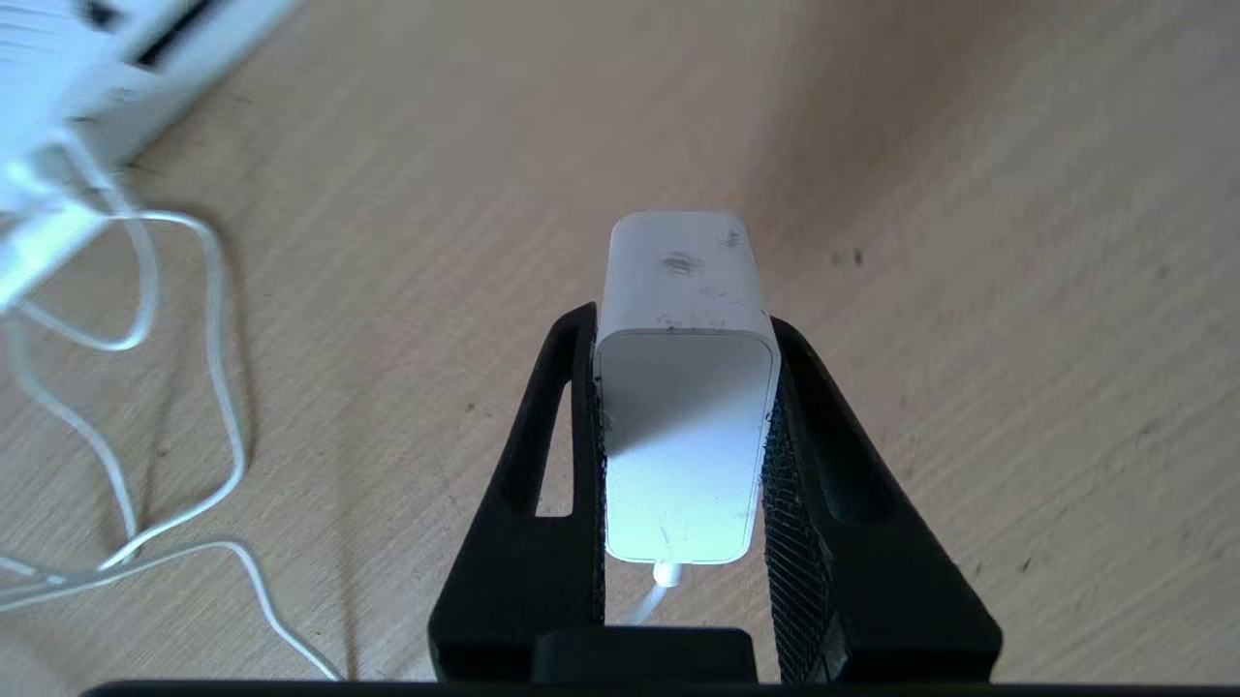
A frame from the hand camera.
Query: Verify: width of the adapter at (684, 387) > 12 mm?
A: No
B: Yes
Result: B
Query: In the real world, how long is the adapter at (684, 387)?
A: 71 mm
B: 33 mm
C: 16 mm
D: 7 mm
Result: A
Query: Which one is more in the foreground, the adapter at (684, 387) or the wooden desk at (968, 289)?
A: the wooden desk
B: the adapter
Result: B
